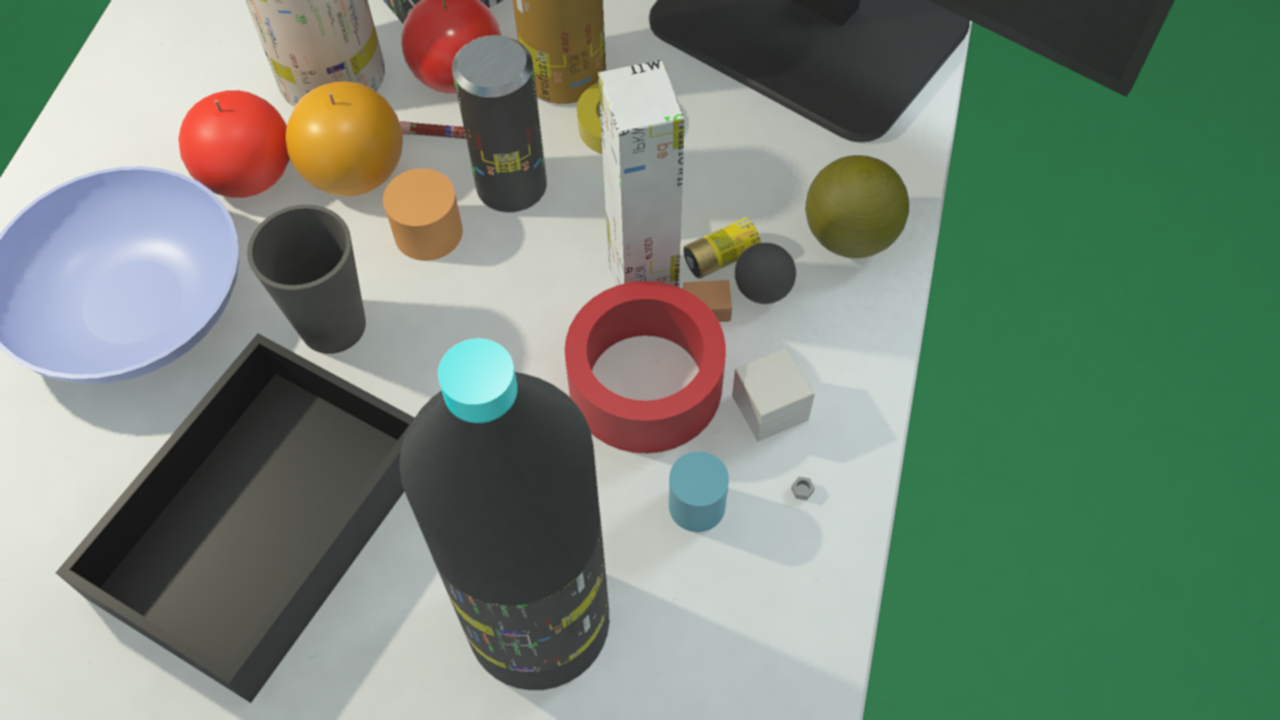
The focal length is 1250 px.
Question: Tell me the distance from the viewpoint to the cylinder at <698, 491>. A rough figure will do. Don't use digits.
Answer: Seventy-six centimetres

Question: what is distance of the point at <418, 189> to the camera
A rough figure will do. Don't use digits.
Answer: Eighty-eight centimetres

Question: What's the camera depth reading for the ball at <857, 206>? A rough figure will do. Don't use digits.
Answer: Eighty-four centimetres

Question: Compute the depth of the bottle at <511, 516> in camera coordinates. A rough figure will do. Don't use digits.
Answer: Fifty-four centimetres

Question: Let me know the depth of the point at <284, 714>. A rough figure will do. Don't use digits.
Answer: Seventy-four centimetres

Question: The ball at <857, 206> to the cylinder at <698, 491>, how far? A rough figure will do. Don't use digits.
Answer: Twenty-three centimetres

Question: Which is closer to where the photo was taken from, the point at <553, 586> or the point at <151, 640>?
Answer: The point at <553, 586>

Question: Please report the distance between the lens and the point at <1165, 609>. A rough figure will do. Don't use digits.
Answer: One hundred sixty-nine centimetres

